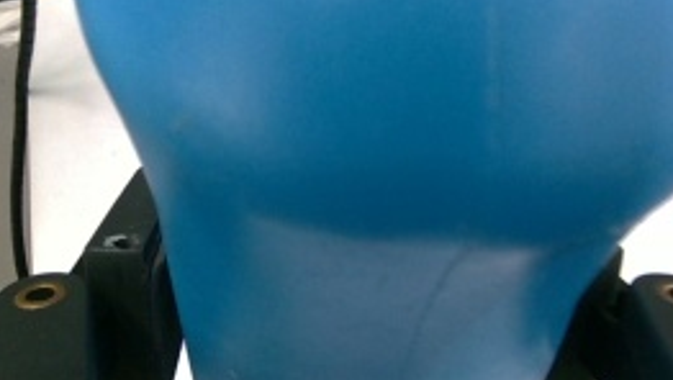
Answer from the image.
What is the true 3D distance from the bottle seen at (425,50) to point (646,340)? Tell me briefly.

The distance is about 0.049 m.

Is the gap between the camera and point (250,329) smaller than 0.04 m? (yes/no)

No

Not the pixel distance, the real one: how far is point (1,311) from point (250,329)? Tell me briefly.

I'd say 0.032 m.

